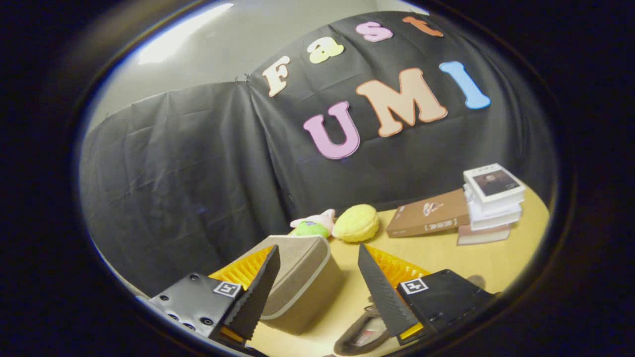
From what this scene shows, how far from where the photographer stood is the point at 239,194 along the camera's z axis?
0.91 m

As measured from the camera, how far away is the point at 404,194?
0.74 metres

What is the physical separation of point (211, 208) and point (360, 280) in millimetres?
851

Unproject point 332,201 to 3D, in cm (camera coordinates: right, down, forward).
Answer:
(7.0, 11.8, 100.3)

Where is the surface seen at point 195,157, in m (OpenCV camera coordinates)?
(-0.760, -0.187, 0.754)

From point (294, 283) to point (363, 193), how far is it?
698 millimetres

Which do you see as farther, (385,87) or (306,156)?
(306,156)

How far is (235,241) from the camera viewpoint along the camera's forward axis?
31.90 inches

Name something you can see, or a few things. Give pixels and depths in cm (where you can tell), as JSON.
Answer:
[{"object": "brown book", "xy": [427, 213], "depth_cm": 42.3}, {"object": "wooden table", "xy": [446, 258], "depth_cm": 27.1}, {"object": "brown shoe", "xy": [359, 337]}, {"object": "yellow round plush", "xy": [355, 223], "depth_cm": 50.8}, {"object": "beige fabric storage box", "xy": [302, 277], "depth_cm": 26.8}]

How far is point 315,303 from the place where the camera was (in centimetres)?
29.4

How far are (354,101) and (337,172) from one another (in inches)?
18.00

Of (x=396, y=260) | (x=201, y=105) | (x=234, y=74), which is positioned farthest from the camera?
(x=234, y=74)

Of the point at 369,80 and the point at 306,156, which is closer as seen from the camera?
the point at 369,80

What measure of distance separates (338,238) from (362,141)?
0.54 metres

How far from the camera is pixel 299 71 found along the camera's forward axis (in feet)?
2.59

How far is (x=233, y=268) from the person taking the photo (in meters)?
0.09

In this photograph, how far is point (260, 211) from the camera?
39.03 inches

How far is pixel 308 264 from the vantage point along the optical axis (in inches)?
11.45
